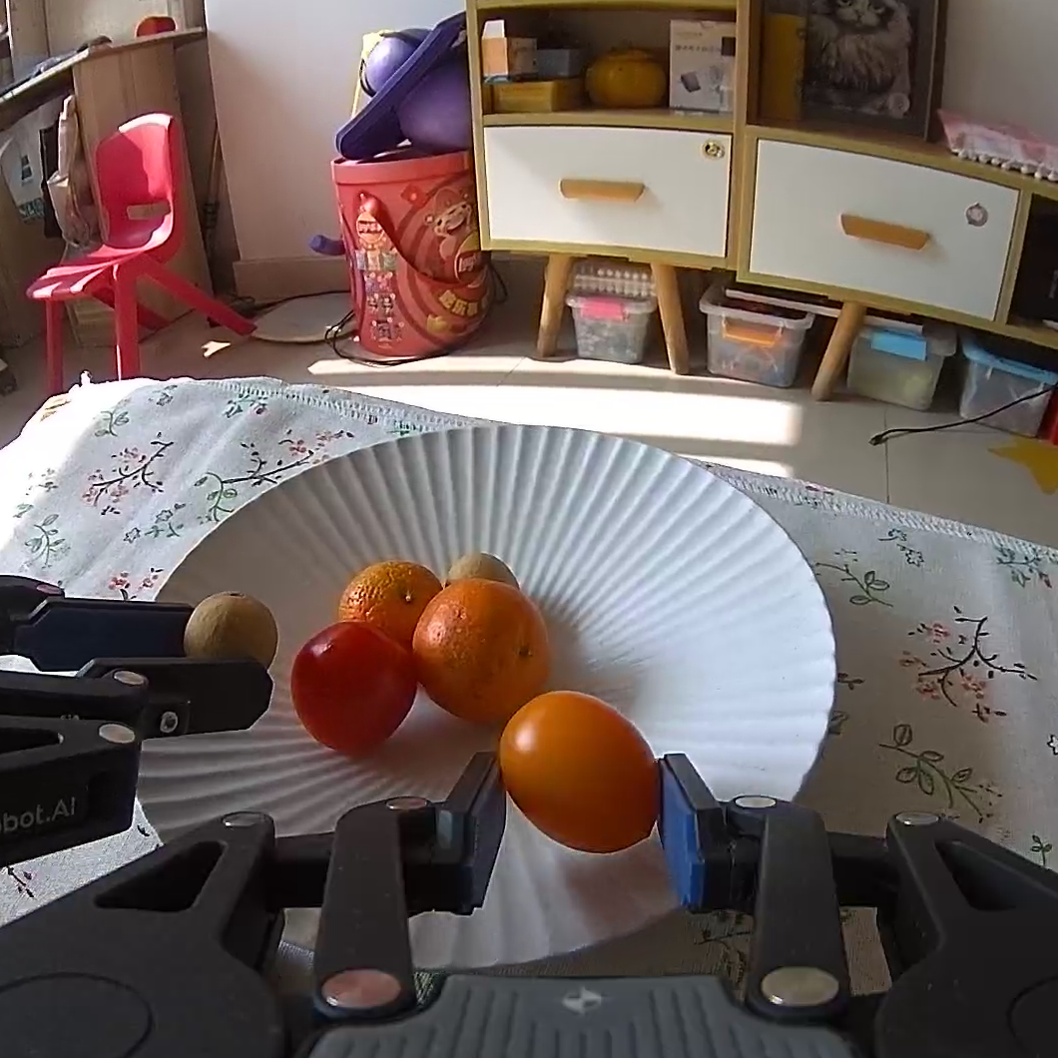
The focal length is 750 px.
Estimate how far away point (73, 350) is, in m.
1.30
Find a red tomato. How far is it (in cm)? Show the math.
Position in the image: (351, 685)
Edge pixels: (298, 653), (402, 722)
Size in the image = √((402 - 298)² + (722 - 653)²) = 125 px
True size ≈ 3.4 cm
Depth = focal length · true size / size in the image = 750 · 3.4 / 125 = 20.4 cm
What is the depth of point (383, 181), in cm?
99.4
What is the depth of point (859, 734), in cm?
22.7
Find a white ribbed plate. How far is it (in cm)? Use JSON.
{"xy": [666, 540], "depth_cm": 25.1}
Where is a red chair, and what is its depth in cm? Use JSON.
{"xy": [122, 221], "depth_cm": 114.5}
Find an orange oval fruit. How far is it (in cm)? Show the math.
Position in the image: (578, 772)
Edge pixels: (518, 709), (647, 838)
Size in the image = √((647 - 518)² + (838 - 709)²) = 182 px
True size ≈ 3.4 cm
Depth = focal length · true size / size in the image = 750 · 3.4 / 182 = 14.0 cm
